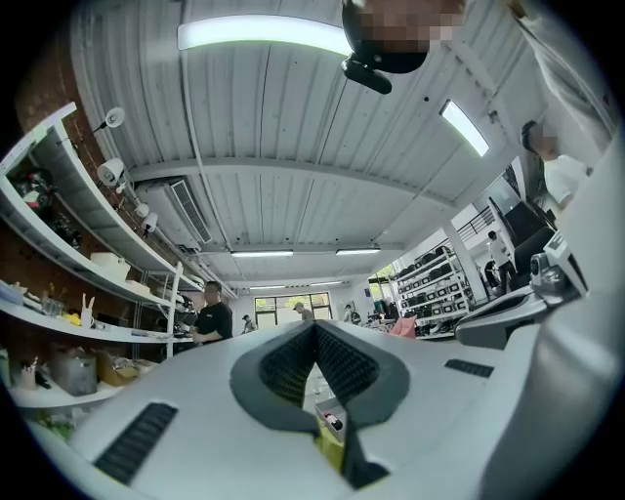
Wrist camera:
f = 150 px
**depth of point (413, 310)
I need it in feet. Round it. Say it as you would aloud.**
eleven feet

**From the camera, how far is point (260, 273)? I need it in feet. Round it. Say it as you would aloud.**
fifteen feet

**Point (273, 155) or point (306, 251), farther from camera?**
point (306, 251)

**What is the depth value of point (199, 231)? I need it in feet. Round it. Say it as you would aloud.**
six feet

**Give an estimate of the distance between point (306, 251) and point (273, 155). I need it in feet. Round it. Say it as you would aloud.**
seven feet

